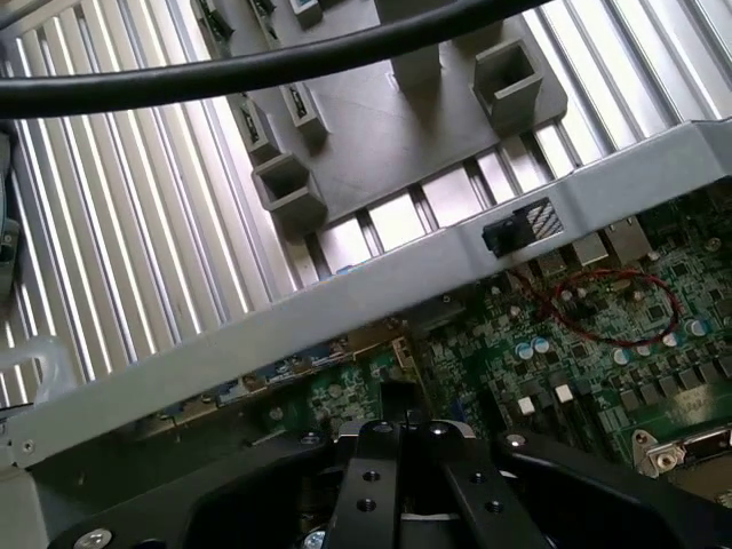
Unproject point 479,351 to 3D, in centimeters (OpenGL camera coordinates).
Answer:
(6.7, -4.2, -26.4)

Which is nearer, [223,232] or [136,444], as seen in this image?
[136,444]

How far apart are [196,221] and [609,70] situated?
30.0 centimetres

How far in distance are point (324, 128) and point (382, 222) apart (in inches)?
2.95

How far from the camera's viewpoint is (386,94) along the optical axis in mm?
306

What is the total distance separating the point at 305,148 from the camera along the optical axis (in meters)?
0.31

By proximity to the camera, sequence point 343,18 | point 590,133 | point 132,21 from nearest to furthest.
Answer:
1. point 590,133
2. point 343,18
3. point 132,21

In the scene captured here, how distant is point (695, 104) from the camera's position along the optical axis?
0.27m

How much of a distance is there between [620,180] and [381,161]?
20.3 centimetres

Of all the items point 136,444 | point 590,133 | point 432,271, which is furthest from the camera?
point 590,133

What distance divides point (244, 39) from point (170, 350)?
0.28 m

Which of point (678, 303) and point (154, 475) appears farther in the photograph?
point (678, 303)

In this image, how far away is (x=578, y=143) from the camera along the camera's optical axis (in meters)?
0.28

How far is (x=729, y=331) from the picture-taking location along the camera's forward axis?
237 mm

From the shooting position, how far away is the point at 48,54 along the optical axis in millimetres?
383

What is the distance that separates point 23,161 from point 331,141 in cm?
26.7

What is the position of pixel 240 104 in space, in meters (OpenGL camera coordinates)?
(-0.086, 0.120, -0.308)

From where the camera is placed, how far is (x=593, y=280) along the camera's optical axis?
0.25 meters

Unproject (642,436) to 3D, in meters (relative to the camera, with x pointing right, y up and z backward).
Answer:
(0.149, -0.084, -0.239)

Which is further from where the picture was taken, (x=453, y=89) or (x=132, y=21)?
(x=132, y=21)

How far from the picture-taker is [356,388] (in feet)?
0.91

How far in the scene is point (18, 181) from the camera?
0.37m

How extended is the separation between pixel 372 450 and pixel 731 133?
129 millimetres
